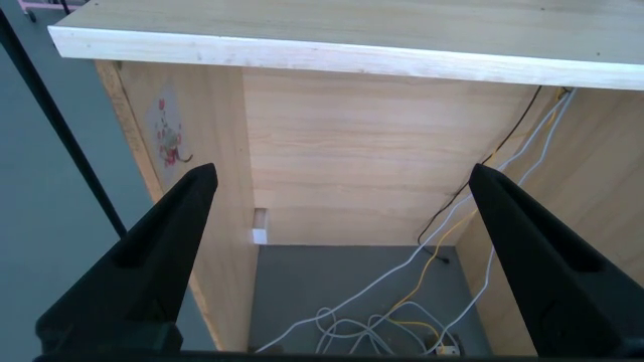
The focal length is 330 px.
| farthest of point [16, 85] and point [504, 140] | point [16, 85] |
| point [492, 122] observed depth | 84.7cm |
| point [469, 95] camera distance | 79.0cm |
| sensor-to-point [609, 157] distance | 67.4cm |
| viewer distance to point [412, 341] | 104.3cm |
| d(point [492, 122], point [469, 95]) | 11.5cm |
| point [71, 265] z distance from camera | 105.8cm |
